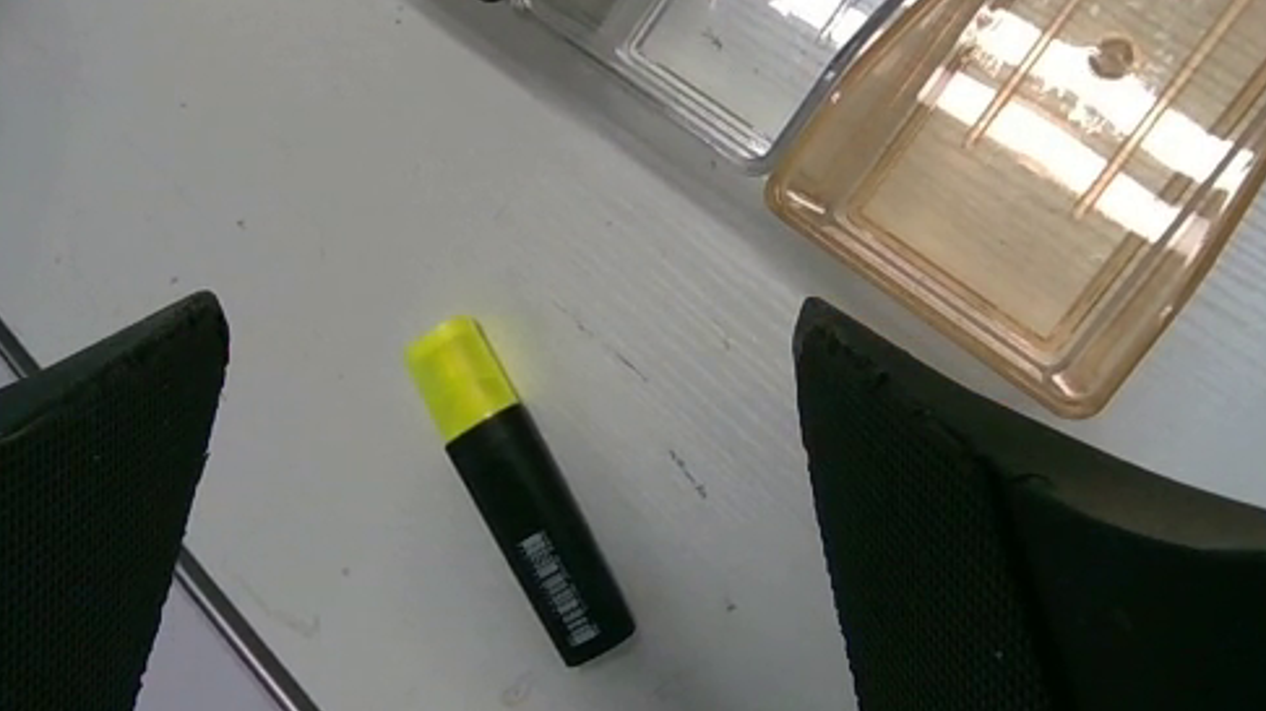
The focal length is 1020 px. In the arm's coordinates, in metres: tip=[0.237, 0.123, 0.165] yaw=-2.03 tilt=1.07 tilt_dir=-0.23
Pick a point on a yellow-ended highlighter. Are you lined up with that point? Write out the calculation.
Yellow-ended highlighter: pixel (493, 444)
Where the gripper would land if lowered straight down: (737, 332)
Gap right in the image: about -0.072 m
Gap up in the image: about -0.033 m
Image right, in the arm's axes = (cos(yaw), sin(yaw)) = (cos(-2.03), sin(-2.03)) = (-0.443, -0.896)
Image up, in the arm's axes = (-sin(yaw), cos(yaw)) = (0.896, -0.443)
Move = gap right * image right + gap up * image up = -0.072 * (-0.443, -0.896) + (-0.033) * (0.896, -0.443) = (0.002, 0.079) m
Goal = tip + move = (0.237, 0.123) + (0.002, 0.079) = (0.239, 0.202) m
Distance to move = sqrt(0.002^2 + 0.079^2) = 0.079 m
Lined up (within 0.02 m)? 0.079 >= 0.02, so no
